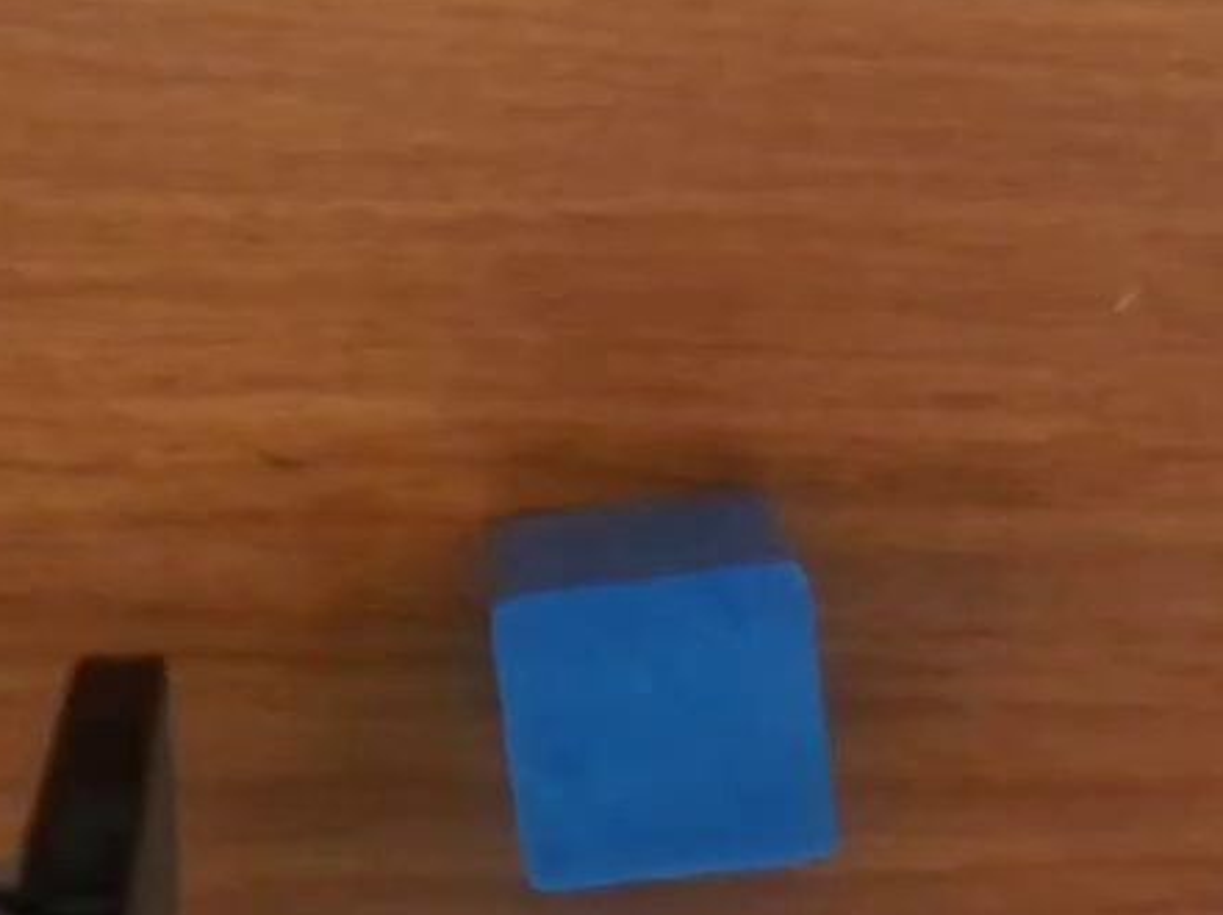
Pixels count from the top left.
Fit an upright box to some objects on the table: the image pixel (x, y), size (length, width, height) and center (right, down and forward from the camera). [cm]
- blue cube: [664, 716], [2.6, 2.6, 5.4], [0.3, 1.7, 19.5] cm

